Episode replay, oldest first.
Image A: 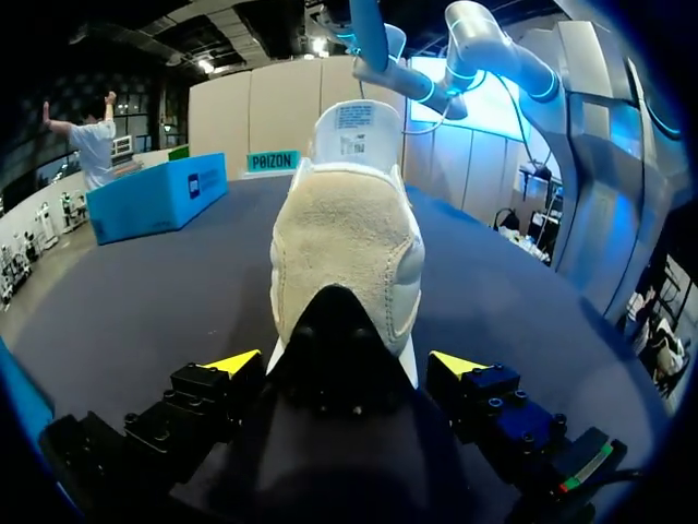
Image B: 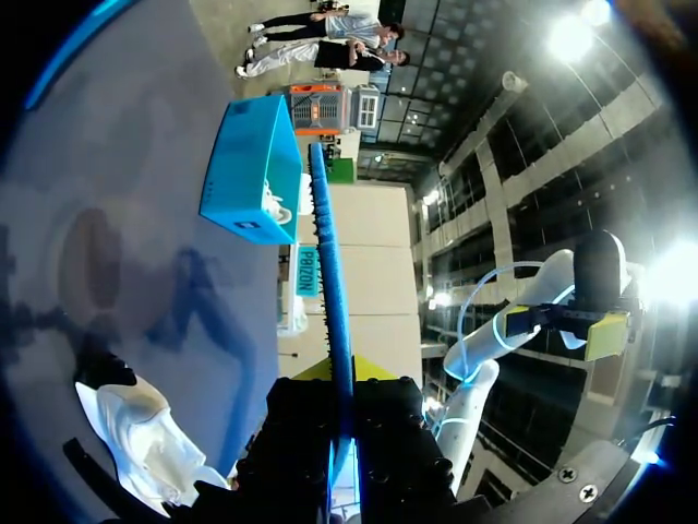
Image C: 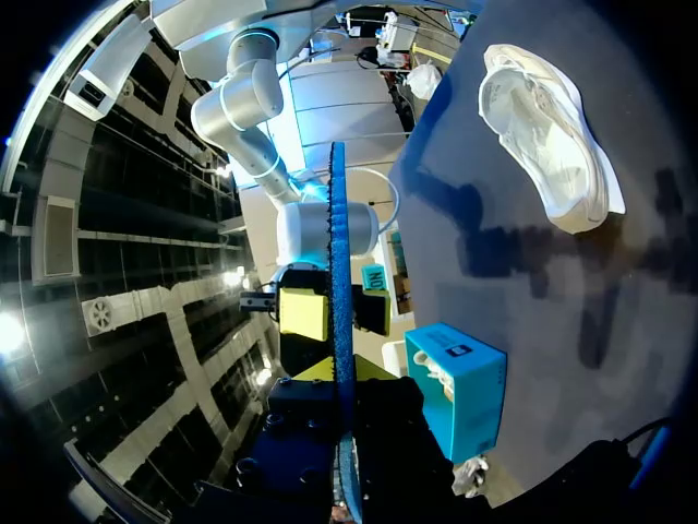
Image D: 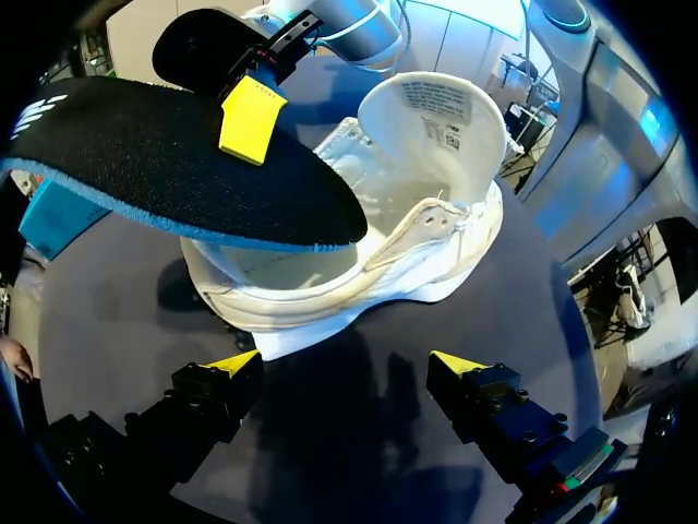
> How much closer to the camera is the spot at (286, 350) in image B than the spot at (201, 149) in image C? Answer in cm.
290.0
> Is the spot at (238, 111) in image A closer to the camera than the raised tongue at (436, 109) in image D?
no
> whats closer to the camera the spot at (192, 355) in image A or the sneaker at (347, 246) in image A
sneaker at (347, 246) in image A
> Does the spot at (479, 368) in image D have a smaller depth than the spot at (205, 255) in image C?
yes
